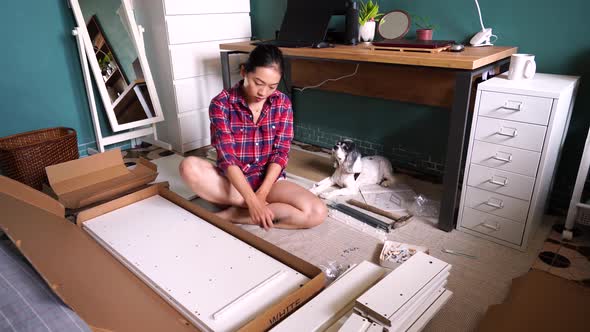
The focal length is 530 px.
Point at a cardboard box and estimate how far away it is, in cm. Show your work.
Pixel: (97, 178)
Edges: (51, 185), (156, 169)
Apparent size = √((156 − 51)² + (185 − 169)²) = 106 px
Physical size ≈ 47.3 cm
Distance from the camera = focal length × physical size / apparent size = 530 × 47.3 / 106 = 236.5 cm
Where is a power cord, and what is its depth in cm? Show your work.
Pixel: (328, 80)
Edges: (293, 89), (358, 69)
Apparent size = √((358 − 293)² + (89 − 69)²) = 68 px
Physical size ≈ 35.6 cm
Distance from the camera = focal length × physical size / apparent size = 530 × 35.6 / 68 = 277.5 cm
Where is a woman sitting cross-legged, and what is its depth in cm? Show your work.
Pixel: (254, 151)
Edges: (250, 53), (260, 225)
Apparent size = √((260 − 250)² + (225 − 53)²) = 172 px
Physical size ≈ 70.6 cm
Distance from the camera = focal length × physical size / apparent size = 530 × 70.6 / 172 = 217.5 cm
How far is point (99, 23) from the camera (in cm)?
284.2
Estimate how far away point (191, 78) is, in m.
3.033
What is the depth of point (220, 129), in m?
2.126
